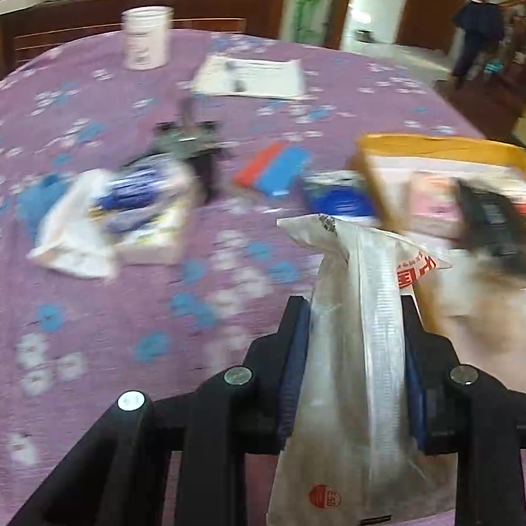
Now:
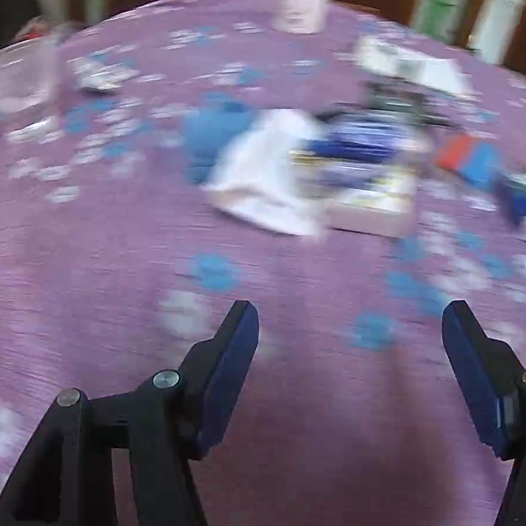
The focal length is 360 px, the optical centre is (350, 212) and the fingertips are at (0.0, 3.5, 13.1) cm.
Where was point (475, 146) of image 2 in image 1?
[280, 154]
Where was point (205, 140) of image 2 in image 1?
[32, 213]
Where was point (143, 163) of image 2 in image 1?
[5, 238]
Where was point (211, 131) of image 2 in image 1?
[36, 206]
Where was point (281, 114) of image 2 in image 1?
[90, 176]
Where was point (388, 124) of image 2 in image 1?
[154, 169]
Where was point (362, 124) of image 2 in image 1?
[133, 174]
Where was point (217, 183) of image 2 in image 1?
[38, 249]
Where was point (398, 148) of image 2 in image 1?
[156, 191]
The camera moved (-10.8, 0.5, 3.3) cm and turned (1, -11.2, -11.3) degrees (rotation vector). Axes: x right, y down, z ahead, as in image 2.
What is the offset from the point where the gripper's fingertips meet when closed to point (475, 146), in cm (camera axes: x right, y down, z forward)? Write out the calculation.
Match in image 1: (280, 154)
Lens distortion: too large to triangulate
Depth ≈ 32.8 cm
Right of the camera ≈ 12.0 cm
Down from the camera ≈ -6.3 cm
From the fingertips = (right, down, depth) - fingertips = (12.0, -6.3, 32.8) - (0.0, 3.5, 13.1) = (12.0, -9.8, 19.7) cm
Would the fingertips close on that exact spot? no
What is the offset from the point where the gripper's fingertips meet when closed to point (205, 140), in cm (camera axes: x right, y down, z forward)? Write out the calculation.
Match in image 1: (32, 213)
Lens distortion: too large to triangulate
Depth ≈ 20.3 cm
Right of the camera ≈ -8.8 cm
Down from the camera ≈ -4.4 cm
From the fingertips = (right, down, depth) - fingertips = (-8.8, -4.4, 20.3) - (0.0, 3.5, 13.1) = (-8.8, -7.9, 7.2) cm
Would the fingertips close on that exact spot? no
